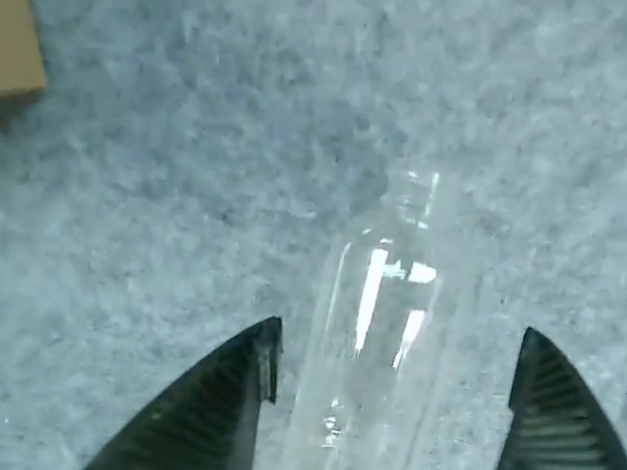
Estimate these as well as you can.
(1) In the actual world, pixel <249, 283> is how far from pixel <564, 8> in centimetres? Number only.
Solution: 12.1
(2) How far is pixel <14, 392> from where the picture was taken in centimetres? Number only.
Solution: 18.2
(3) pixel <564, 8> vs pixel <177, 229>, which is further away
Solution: pixel <177, 229>
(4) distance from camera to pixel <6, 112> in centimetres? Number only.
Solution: 15.2
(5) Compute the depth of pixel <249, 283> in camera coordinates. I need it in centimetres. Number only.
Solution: 16.7
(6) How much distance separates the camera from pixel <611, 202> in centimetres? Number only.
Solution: 15.5
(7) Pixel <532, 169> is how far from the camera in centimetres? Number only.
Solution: 15.2
